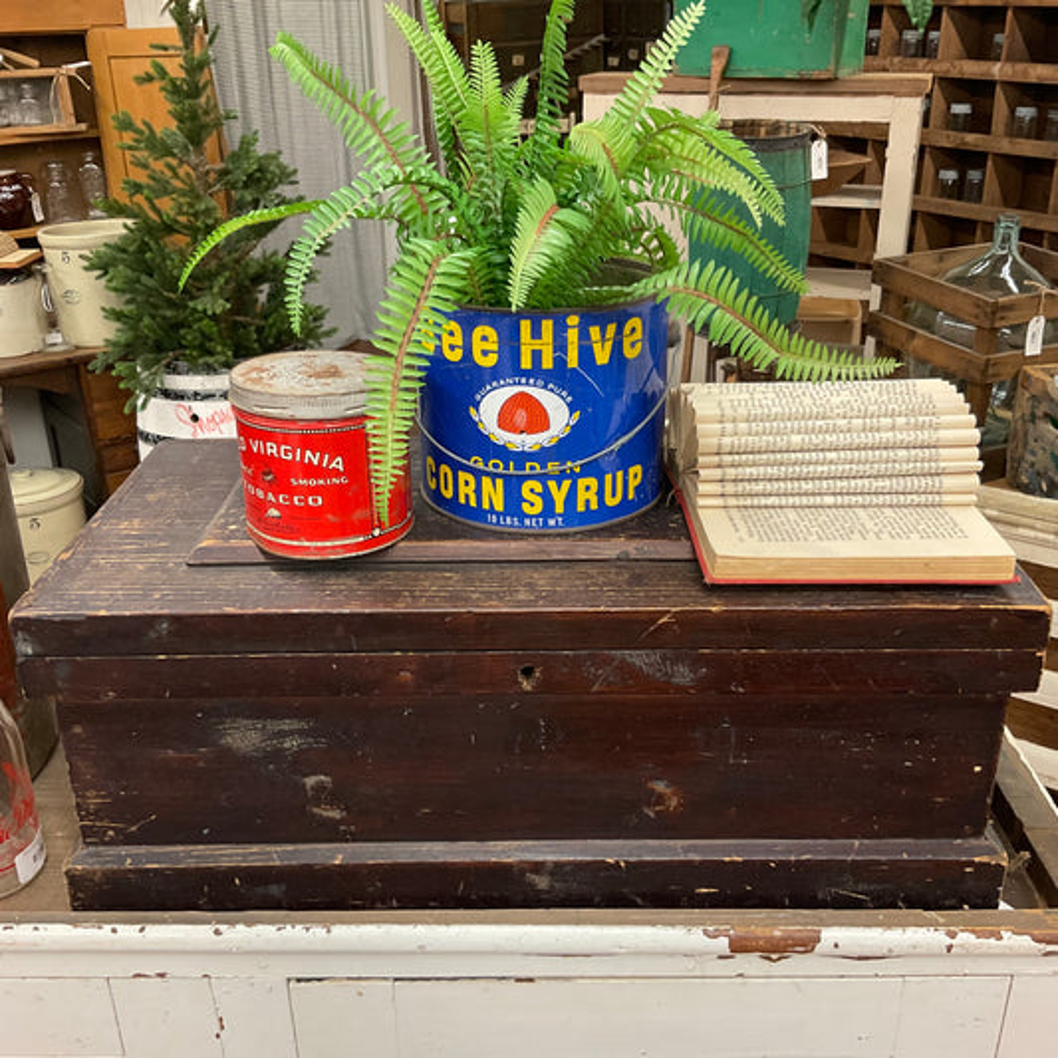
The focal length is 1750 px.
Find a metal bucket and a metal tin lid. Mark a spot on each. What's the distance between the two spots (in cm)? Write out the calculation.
Metal bucket: pixel (546, 417), depth ≈ 125.8 cm
Metal tin lid: pixel (300, 384), depth ≈ 125.1 cm
Offset across the image ≈ 17.8 cm
Depth offset = 125.8 - 125.1 = 0.7 cm
Distance = √(offset across the image² + depth offset²) = √(17.8² + 0.7²) = 17.8 cm
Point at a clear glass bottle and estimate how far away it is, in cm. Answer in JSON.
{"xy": [92, 183], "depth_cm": 383.4}
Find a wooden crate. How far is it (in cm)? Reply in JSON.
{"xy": [505, 719], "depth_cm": 127.4}
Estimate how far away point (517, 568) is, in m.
1.283
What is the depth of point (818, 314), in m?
2.789
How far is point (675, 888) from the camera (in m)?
1.305
